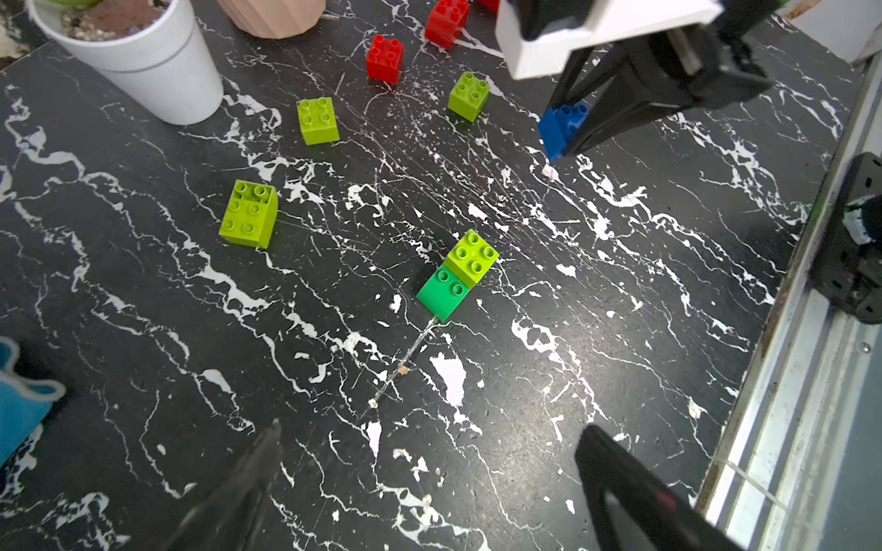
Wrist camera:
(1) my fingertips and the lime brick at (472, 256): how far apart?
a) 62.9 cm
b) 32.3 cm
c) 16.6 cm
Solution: c
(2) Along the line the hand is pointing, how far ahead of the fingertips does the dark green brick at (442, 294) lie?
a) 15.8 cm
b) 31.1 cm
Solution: a
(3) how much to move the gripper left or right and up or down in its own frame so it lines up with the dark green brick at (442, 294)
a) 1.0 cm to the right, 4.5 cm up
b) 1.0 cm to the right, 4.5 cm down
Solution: b
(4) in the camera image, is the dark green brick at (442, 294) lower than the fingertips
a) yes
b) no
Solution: b
